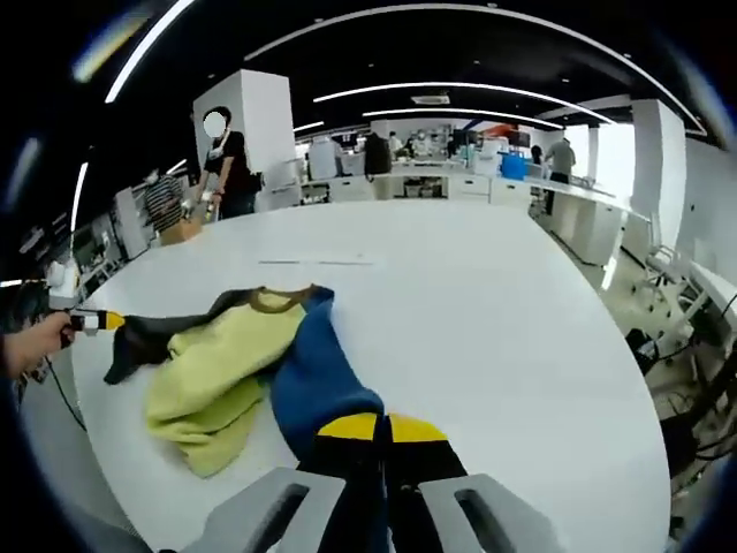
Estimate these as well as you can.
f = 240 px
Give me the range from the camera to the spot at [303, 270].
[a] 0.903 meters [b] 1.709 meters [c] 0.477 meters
c
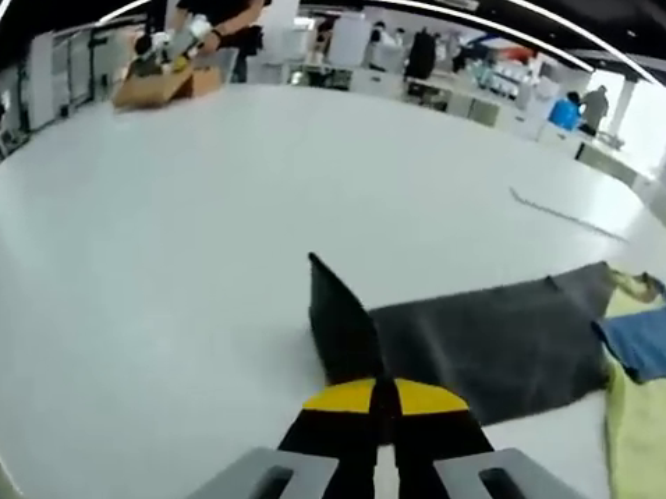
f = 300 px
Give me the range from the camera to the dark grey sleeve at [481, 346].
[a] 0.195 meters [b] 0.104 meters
a
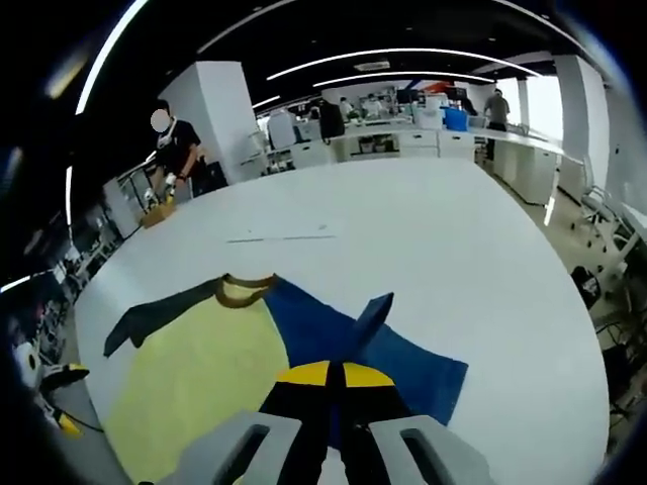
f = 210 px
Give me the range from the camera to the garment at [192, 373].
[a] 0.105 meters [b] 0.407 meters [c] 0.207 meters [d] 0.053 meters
c
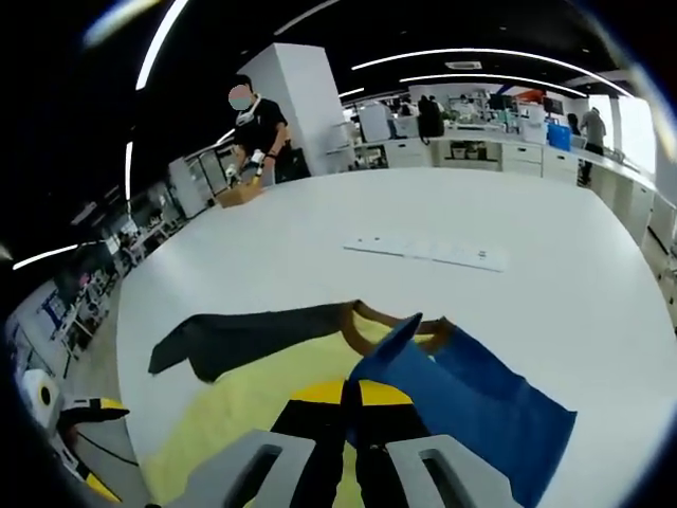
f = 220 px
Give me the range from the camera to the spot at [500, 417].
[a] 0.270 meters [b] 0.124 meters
b
